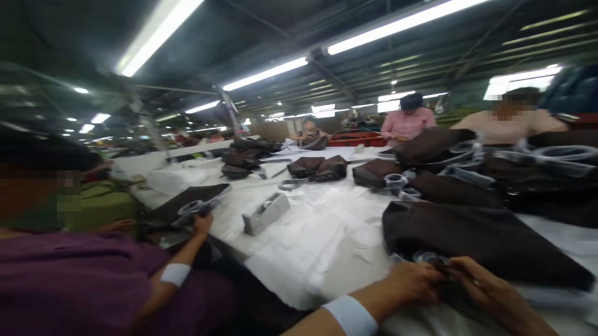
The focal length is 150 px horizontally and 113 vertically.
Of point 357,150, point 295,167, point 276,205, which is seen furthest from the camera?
point 357,150

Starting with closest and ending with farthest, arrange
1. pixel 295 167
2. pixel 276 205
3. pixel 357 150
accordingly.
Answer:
pixel 276 205 < pixel 295 167 < pixel 357 150

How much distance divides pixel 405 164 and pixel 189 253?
3.324 feet

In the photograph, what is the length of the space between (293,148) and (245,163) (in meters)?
0.780

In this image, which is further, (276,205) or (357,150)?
(357,150)

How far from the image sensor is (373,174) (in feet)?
2.223

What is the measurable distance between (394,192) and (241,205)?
2.376 feet

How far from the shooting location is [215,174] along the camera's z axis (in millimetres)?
1304

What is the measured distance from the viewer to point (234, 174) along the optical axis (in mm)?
1109

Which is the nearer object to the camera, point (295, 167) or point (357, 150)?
point (295, 167)

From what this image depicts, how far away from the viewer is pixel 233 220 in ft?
2.062

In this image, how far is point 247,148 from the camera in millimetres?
1553

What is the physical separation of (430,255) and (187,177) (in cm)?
133.4

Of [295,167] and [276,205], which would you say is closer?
[276,205]

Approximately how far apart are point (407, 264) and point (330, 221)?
23.9cm

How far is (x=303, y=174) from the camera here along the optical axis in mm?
917

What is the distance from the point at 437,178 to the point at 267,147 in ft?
4.586

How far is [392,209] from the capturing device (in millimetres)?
451

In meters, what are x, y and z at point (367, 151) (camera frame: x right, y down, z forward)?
(0.649, -0.191, 1.392)

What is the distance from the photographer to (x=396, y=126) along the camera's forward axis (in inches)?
62.46

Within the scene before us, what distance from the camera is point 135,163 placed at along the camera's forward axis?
1.211 metres

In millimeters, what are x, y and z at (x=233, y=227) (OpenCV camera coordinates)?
(-264, 323, 583)

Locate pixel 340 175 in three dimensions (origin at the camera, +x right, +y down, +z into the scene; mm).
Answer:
(243, 67, 867)
